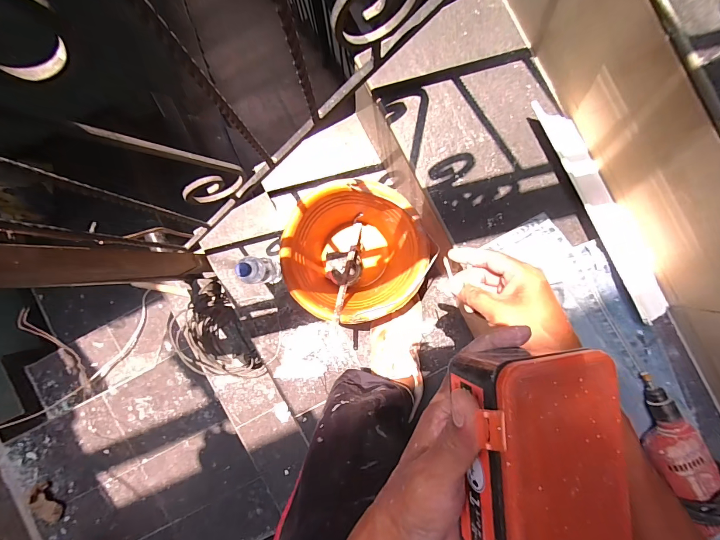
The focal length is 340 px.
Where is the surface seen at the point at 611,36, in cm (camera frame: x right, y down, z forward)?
(37.7, -34.9, 50.9)

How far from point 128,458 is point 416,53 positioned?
5.739ft

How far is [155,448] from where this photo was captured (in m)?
1.396

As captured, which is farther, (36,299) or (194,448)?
(36,299)

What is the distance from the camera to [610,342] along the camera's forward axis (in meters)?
0.552

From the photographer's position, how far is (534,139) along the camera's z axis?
0.559 metres

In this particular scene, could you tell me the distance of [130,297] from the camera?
6.146 ft

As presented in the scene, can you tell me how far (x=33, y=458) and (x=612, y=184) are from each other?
85.49 inches

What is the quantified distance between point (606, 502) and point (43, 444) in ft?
6.641

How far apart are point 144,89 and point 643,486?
246.2cm

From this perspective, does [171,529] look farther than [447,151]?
Yes

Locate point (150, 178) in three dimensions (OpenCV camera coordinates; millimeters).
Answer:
(-1138, -495, 1844)

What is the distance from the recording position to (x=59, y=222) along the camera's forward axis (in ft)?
4.821

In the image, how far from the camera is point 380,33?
1.450 ft

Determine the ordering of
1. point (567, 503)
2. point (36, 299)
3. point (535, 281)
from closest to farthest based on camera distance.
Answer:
point (567, 503) → point (535, 281) → point (36, 299)

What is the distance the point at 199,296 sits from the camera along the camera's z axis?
1070mm

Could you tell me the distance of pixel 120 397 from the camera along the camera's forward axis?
4.619 feet

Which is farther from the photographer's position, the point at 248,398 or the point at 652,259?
the point at 248,398

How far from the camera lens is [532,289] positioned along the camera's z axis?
1.060ft

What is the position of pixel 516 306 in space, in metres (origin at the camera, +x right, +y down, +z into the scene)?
(0.149, 0.034, 0.325)

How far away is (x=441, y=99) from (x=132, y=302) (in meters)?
1.978

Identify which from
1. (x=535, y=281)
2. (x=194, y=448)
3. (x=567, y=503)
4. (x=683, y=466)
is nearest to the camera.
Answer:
(x=567, y=503)

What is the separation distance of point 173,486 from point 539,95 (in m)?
1.790
